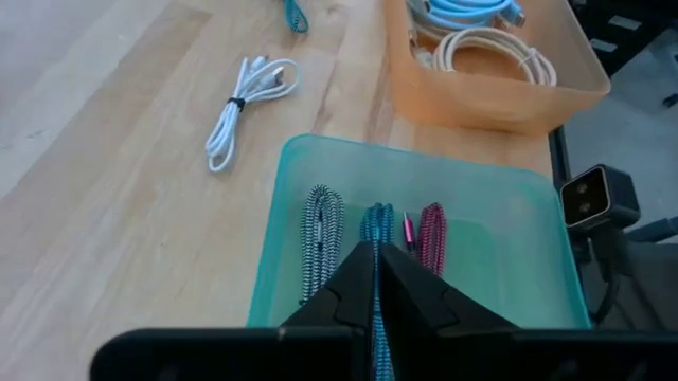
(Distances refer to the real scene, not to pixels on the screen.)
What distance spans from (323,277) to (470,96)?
202mm

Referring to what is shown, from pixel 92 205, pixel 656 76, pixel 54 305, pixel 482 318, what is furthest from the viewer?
pixel 656 76

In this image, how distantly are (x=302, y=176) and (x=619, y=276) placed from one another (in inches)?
9.75

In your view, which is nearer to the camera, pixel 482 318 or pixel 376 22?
pixel 482 318

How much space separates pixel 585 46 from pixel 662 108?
2.207 meters

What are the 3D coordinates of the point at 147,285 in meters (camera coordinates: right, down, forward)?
(-0.130, 0.061, 0.227)

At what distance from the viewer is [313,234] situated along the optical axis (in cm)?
24.5

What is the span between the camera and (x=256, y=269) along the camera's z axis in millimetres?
243

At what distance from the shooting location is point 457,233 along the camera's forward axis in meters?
0.281

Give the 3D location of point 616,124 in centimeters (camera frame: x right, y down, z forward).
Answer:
(139.8, -35.5, 173.1)

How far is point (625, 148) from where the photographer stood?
164.7 centimetres

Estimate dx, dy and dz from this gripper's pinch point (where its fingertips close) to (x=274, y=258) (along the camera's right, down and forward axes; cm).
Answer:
(-5.8, 2.7, 13.6)

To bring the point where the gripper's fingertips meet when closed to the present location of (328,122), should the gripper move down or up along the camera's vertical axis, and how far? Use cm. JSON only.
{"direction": "up", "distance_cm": 8.6}

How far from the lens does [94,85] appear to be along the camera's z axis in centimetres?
29.8

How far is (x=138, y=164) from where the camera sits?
0.268 metres

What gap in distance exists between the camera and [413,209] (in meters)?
0.278

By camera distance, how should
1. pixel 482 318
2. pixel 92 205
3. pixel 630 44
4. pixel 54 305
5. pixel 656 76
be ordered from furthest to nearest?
pixel 656 76 → pixel 630 44 → pixel 92 205 → pixel 54 305 → pixel 482 318

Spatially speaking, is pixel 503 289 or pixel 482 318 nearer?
pixel 482 318

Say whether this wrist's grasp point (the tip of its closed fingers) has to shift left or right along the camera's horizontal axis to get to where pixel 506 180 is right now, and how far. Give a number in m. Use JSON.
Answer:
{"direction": "right", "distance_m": 0.116}

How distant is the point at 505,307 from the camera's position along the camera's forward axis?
257 millimetres

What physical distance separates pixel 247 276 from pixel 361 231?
0.090 m

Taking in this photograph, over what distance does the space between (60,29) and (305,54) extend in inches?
9.13

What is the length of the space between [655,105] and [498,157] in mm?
2243

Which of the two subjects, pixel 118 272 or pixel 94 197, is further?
pixel 94 197

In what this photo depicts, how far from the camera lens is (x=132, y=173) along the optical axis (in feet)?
0.866

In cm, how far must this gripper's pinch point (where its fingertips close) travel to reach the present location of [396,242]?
15.8

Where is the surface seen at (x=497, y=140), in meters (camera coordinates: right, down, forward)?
(0.155, -0.054, 0.341)
